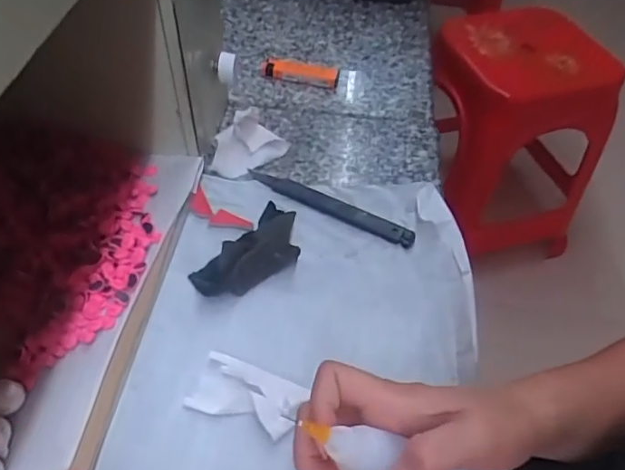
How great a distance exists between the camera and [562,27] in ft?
3.922

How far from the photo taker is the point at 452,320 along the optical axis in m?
0.376

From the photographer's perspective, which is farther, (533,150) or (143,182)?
(533,150)

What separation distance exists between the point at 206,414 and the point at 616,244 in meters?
1.352

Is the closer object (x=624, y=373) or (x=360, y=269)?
(x=624, y=373)

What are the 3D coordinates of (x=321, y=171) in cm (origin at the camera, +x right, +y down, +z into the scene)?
(0.7, -5.6, 46.8)

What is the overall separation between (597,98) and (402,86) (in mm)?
736

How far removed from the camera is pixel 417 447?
22.8 cm

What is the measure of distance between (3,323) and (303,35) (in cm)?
45.4

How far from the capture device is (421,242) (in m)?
0.412

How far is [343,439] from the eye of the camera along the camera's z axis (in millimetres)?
230

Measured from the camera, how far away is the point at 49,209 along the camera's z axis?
14.66 inches

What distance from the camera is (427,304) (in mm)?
384

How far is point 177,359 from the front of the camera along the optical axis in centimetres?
34.2

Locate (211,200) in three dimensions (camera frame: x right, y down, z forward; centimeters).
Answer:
(-8.4, -2.9, 43.3)

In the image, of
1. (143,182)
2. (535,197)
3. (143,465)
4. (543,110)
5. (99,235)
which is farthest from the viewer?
(535,197)

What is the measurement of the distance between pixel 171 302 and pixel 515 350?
122.2cm

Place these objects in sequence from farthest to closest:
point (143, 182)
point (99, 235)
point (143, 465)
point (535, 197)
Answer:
point (535, 197) > point (143, 182) > point (99, 235) > point (143, 465)

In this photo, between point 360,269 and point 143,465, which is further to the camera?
point 360,269

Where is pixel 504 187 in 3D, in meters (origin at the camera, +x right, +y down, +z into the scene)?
(0.427, -0.107, 1.209)

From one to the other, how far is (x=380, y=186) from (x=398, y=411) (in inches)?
9.43

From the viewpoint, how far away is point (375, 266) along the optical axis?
15.94 inches

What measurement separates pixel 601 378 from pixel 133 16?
37.6 cm
